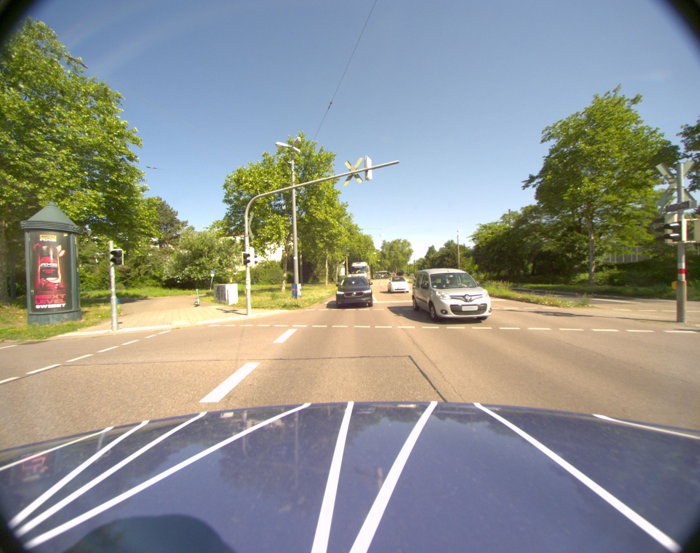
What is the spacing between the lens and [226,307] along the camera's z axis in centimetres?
1605

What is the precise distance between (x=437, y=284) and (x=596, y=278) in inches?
831

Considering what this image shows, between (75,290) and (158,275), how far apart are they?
27.4m

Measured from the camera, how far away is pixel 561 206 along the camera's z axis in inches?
705

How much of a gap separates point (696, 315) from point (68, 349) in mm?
20137

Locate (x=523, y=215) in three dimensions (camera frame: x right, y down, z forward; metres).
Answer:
(18.80, -6.99, 26.88)

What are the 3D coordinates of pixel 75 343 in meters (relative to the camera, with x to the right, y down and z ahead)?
(-8.80, 2.05, 7.84)

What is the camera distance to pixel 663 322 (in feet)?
24.0

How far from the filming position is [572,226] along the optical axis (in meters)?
25.8

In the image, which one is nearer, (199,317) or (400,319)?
(400,319)

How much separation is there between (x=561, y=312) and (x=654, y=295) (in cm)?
1011

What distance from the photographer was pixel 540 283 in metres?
27.7

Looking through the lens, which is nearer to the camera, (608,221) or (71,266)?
(71,266)

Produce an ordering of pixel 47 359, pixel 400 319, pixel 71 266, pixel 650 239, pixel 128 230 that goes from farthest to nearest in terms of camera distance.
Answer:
pixel 650 239 > pixel 128 230 > pixel 71 266 > pixel 400 319 > pixel 47 359

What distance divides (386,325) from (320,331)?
2.29 metres

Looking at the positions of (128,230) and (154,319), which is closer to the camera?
(154,319)

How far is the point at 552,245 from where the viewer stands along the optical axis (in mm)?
25686

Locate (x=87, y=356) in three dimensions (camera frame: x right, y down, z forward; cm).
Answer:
(-654, 192, 609)

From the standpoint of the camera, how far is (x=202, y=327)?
9644 mm

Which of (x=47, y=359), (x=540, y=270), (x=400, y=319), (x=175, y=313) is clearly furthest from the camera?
(x=540, y=270)

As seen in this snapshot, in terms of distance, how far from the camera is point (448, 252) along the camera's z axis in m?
69.2

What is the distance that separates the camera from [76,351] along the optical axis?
22.0 feet

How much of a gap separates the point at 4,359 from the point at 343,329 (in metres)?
8.78
